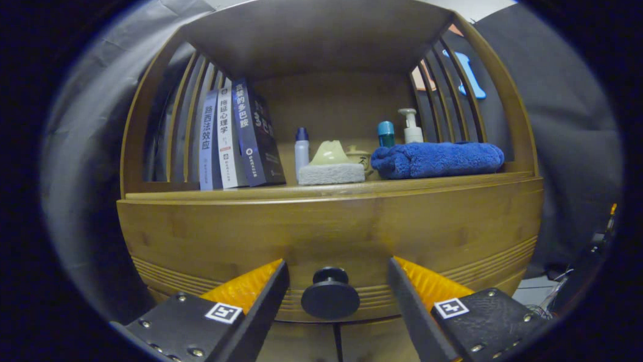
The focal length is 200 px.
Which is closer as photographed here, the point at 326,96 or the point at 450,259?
the point at 450,259

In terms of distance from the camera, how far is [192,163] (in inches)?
14.36

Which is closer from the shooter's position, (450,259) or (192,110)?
(450,259)

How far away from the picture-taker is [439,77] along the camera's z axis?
328 mm

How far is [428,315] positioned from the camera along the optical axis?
60 mm

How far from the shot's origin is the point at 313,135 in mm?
504

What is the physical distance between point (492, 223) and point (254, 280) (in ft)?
0.711

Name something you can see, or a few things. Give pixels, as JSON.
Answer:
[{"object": "folded blue towel", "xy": [436, 159]}, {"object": "pump bottle", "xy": [411, 127]}, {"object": "small bottle", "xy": [302, 149]}, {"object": "countertop", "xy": [174, 194]}, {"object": "round black knob", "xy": [329, 294]}, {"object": "pale dish", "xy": [330, 154]}]

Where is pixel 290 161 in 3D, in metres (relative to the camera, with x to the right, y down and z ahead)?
(-0.079, -0.056, 0.498)

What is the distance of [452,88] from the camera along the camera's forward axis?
0.284m

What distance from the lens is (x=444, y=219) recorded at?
5.53 inches

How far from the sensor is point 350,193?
14.6cm

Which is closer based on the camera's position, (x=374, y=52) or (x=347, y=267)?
(x=347, y=267)

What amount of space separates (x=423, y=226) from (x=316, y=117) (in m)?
0.442

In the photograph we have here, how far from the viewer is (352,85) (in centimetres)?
50.6

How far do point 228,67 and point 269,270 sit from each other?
0.580 m

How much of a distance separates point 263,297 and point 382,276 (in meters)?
0.102

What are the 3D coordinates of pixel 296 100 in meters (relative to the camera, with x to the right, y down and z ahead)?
(-0.073, -0.254, 0.506)
